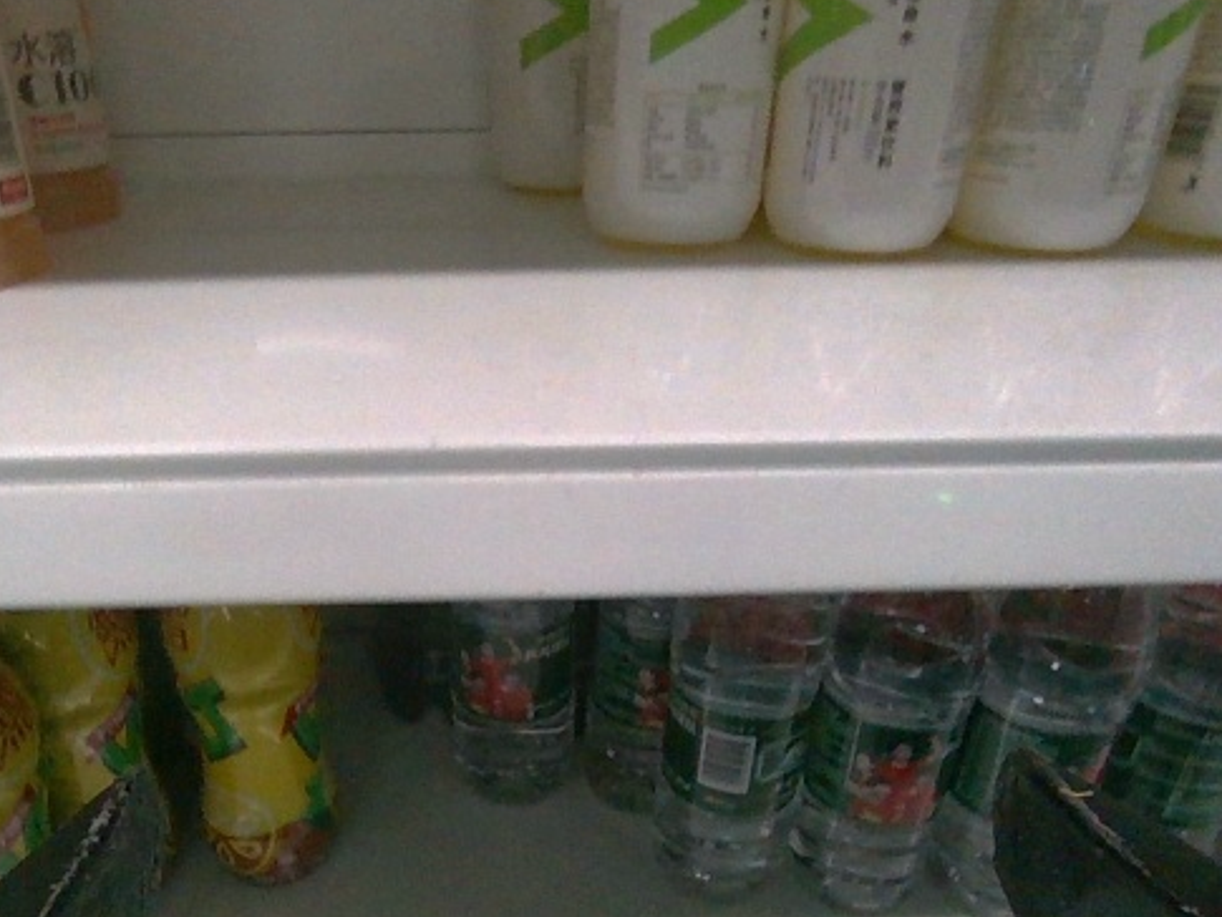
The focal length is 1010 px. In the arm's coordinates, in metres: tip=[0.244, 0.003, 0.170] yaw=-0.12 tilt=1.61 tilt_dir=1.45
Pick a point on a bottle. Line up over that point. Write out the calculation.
Bottle: at (888, 41)
Going straight down, the gripper lands: below the picture
Offset right in the picture ≈ 0.116 m
Offset up in the picture ≈ 0.272 m
Picture right, in the arm's axes = (cos(yaw), sin(yaw)) = (cos(-0.12), sin(-0.12)) = (0.993, -0.120)
Picture up, in the arm's axes = (-sin(yaw), cos(yaw)) = (0.120, 0.993)
Move = offset right · picture right + offset up · picture up = 0.116 · (0.993, -0.120) + 0.272 · (0.120, 0.993) = (0.148, 0.256) m
New position = tip + move = (0.244, 0.003) + (0.148, 0.256) = (0.392, 0.259) m
Distance to move = √(0.148² + 0.256²) = 0.296 m
Already lined up (within 0.02 m)? 0.296 ≥ 0.02, so no
